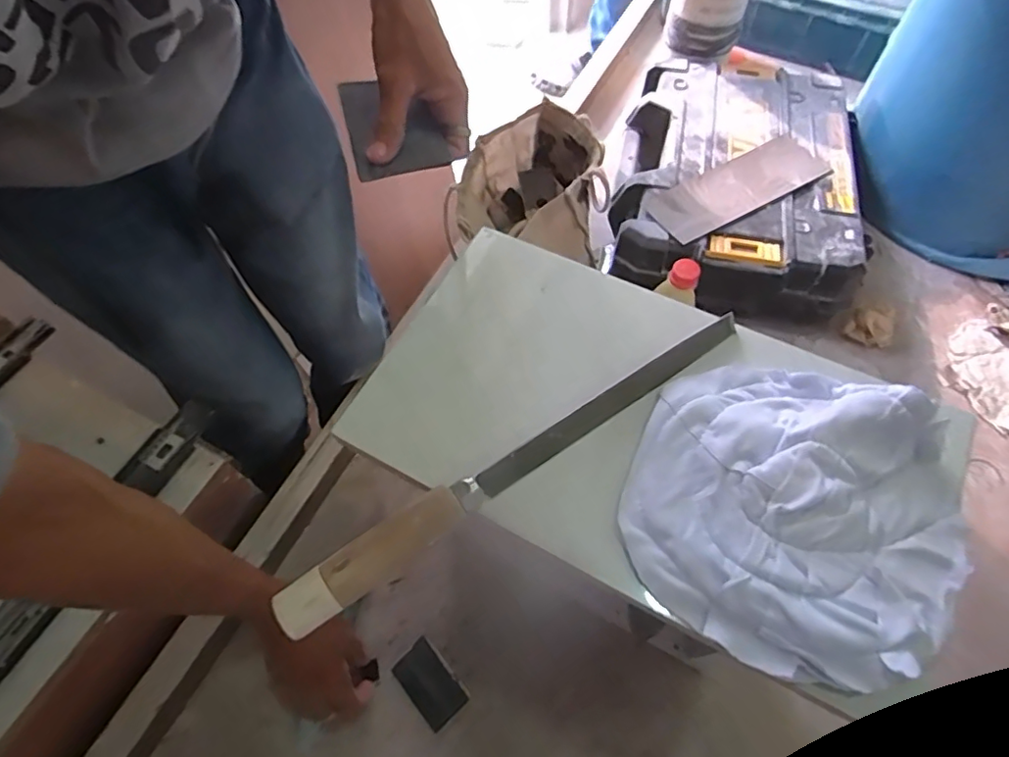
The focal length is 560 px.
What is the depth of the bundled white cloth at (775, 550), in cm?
30.3
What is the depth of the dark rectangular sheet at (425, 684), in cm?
56.8
